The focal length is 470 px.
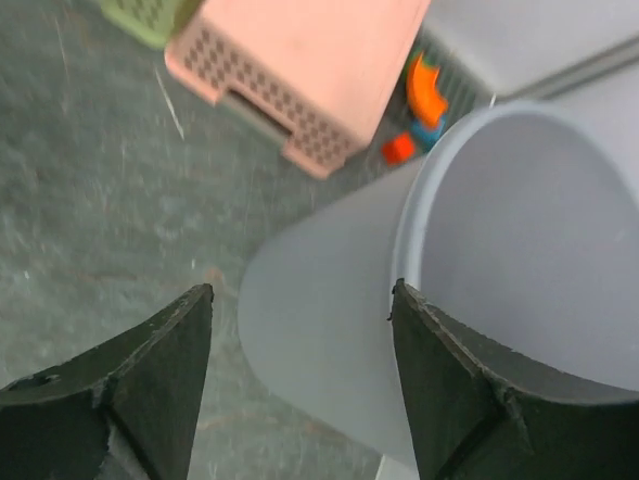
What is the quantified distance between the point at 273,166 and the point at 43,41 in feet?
0.757

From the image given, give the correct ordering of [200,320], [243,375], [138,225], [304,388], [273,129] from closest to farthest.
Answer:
1. [200,320]
2. [304,388]
3. [138,225]
4. [243,375]
5. [273,129]

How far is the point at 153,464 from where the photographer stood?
9.0cm

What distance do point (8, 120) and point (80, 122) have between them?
54 mm

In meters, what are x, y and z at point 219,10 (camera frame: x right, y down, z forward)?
(-0.083, -0.191, 0.387)

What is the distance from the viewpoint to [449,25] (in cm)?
65.5

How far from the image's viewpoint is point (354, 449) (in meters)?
0.491

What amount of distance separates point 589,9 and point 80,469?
692 mm

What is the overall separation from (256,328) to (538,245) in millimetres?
249

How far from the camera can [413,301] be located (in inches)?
4.91

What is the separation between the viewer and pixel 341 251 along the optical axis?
0.964 feet

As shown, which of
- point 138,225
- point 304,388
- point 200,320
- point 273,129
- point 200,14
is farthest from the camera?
point 273,129

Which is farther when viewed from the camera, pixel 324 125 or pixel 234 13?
pixel 324 125

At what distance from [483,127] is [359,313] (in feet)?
0.420

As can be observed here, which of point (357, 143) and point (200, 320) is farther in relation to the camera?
point (357, 143)

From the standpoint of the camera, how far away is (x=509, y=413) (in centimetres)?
6.4

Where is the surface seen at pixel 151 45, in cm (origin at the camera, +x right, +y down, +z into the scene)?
(-15.9, -18.4, 43.7)

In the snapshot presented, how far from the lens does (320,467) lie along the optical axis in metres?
0.468

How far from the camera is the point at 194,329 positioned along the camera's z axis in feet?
0.401

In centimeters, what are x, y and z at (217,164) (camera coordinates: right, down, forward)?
(-10.0, -7.4, 45.6)

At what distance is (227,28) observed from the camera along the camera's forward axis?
0.388 meters

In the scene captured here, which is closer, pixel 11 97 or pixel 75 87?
pixel 11 97

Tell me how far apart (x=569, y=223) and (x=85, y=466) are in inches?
15.17
